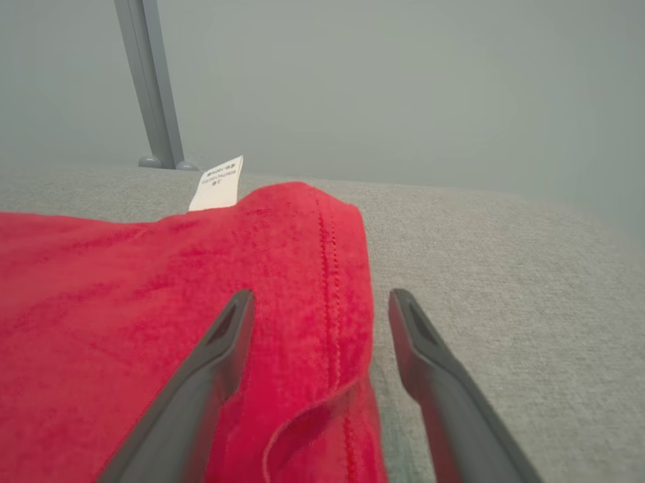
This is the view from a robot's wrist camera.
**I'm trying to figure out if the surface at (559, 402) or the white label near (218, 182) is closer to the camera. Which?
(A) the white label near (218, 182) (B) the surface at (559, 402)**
(B) the surface at (559, 402)

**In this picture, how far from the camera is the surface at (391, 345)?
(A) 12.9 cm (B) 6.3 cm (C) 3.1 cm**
(A) 12.9 cm

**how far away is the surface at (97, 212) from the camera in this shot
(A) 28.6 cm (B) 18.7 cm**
(B) 18.7 cm

